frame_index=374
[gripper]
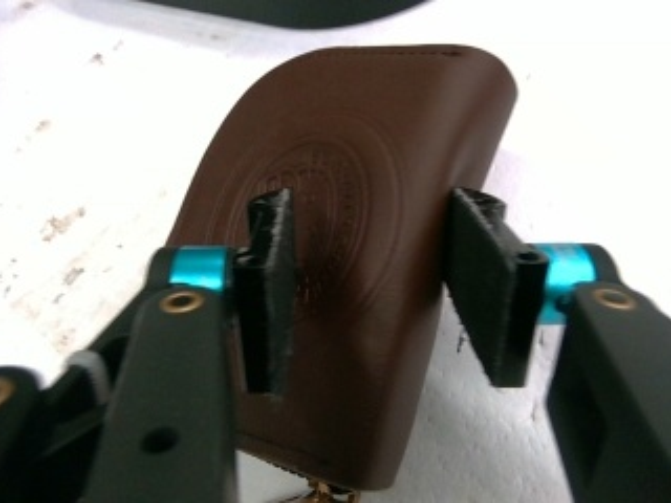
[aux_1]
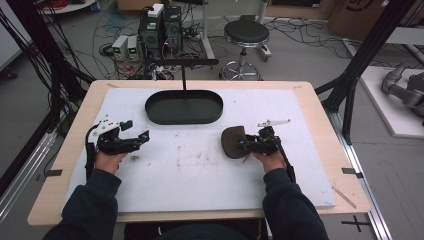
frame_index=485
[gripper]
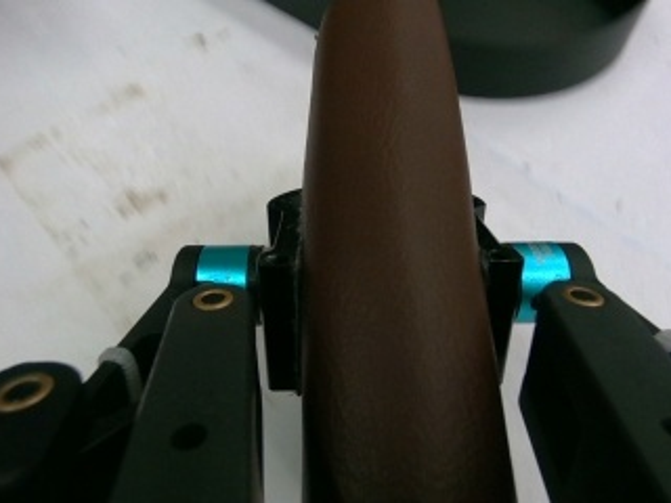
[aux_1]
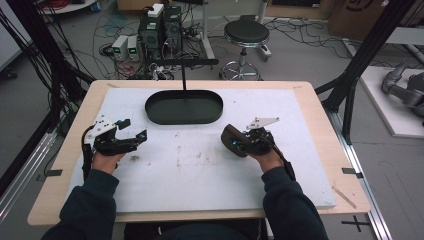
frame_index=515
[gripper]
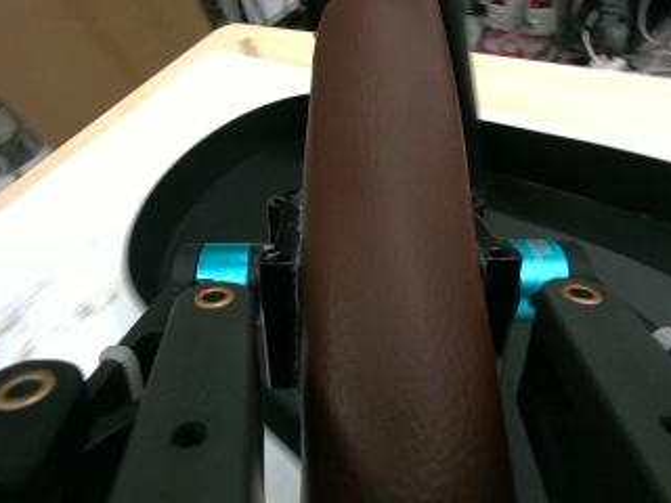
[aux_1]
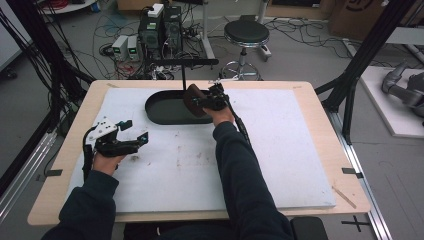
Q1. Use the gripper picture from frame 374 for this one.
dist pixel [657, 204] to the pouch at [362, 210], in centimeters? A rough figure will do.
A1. Straight line: 9 cm.

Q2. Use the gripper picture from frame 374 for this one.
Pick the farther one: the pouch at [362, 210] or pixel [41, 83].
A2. Pixel [41, 83] is the more distant one.

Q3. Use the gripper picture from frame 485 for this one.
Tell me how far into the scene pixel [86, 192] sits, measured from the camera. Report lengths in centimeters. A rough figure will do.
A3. The camera is 20 cm from pixel [86, 192].

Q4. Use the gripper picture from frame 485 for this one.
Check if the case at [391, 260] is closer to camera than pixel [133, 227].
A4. Yes.

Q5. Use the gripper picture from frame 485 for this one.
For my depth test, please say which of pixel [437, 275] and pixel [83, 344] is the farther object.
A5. That would be pixel [83, 344].

